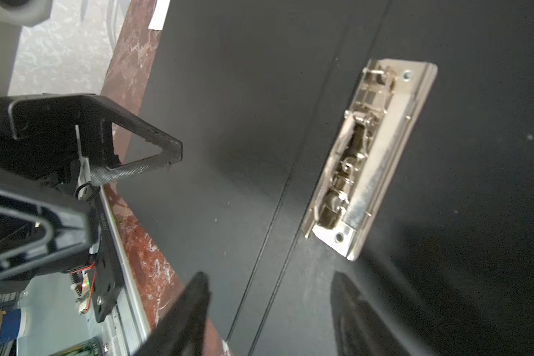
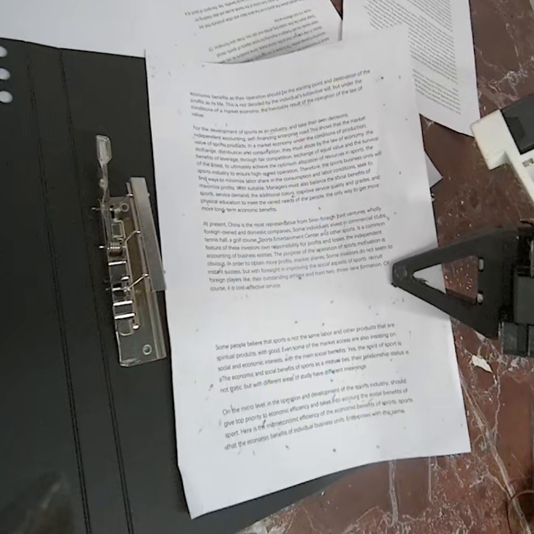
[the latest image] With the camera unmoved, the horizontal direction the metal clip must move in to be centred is right.
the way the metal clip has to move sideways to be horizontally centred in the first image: left.
